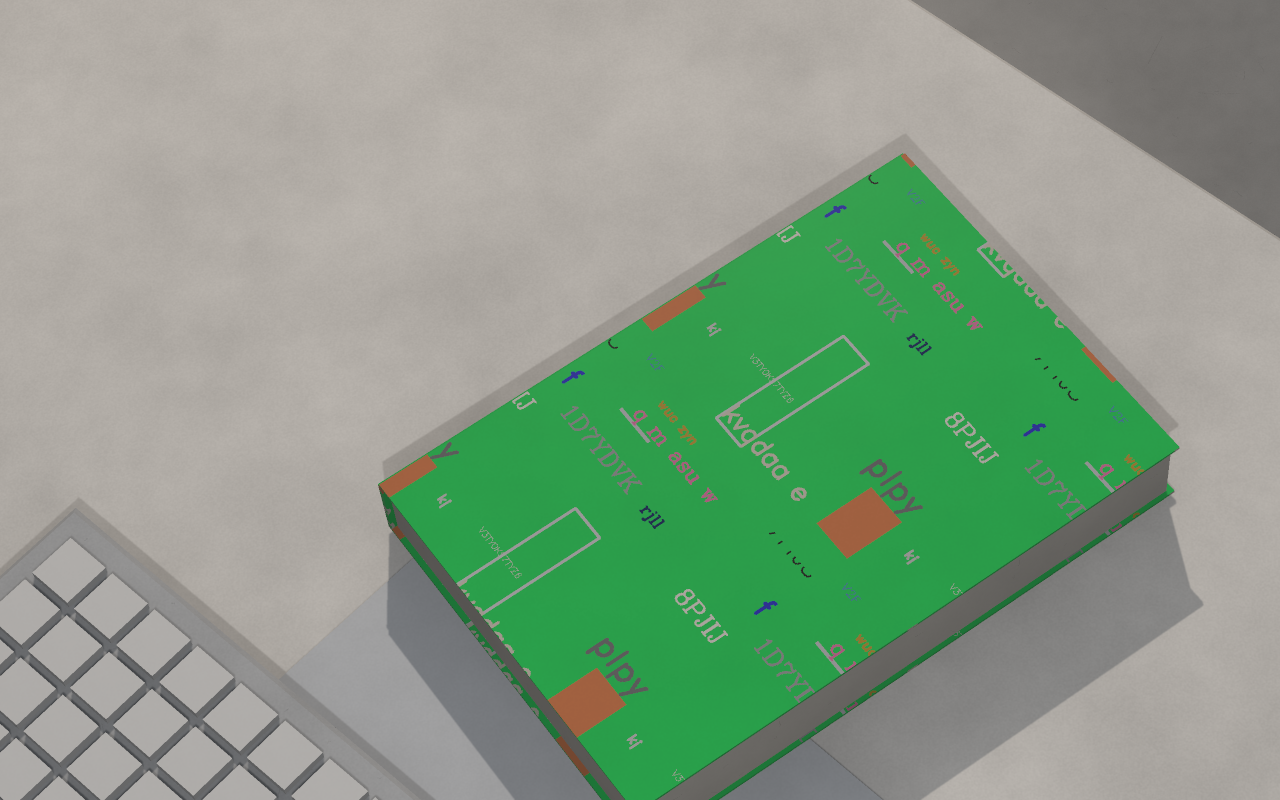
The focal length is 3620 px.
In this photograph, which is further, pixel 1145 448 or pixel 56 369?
pixel 56 369

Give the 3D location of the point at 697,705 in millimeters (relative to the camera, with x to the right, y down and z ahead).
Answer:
(17, 89, 1055)

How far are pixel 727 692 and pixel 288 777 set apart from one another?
0.432 feet

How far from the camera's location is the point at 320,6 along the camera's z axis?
4.048ft

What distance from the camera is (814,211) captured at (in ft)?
3.747

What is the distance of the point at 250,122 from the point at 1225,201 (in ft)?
3.247

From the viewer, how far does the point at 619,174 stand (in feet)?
3.903

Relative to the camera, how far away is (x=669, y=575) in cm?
107.8

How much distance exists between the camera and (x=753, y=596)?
1072 millimetres

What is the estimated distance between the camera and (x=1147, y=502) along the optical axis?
1.109 m

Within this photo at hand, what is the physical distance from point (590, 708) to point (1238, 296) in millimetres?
256

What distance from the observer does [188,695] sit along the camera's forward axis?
108.0cm

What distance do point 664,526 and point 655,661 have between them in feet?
0.149

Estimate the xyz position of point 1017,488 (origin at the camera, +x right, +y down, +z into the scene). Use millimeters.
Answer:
(113, 27, 1085)

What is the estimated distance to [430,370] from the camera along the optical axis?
1.155m

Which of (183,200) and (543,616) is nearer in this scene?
(543,616)
